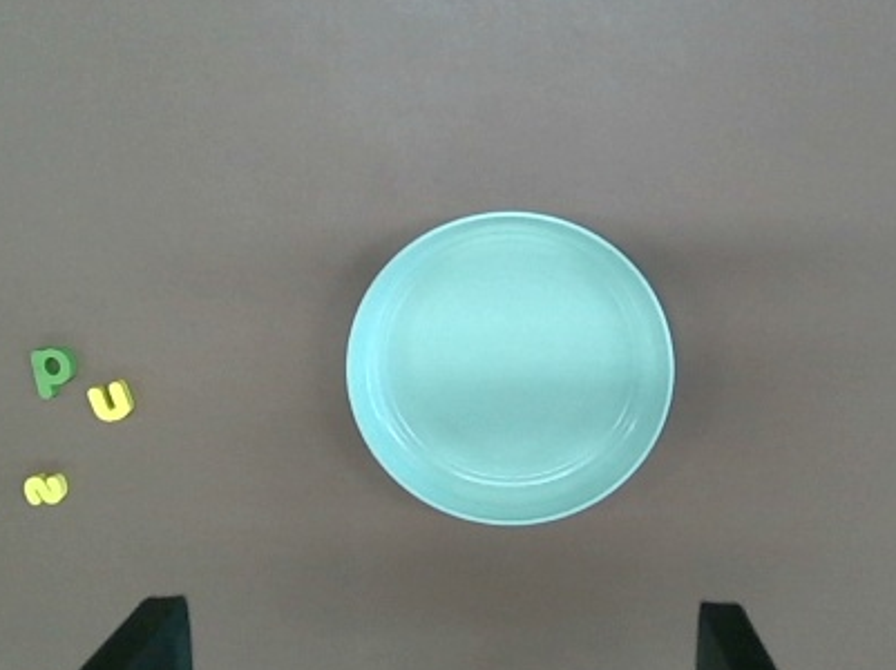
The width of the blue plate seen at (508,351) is 19.8 centimeters.
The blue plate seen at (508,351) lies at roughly 54.6 centimeters from the camera.
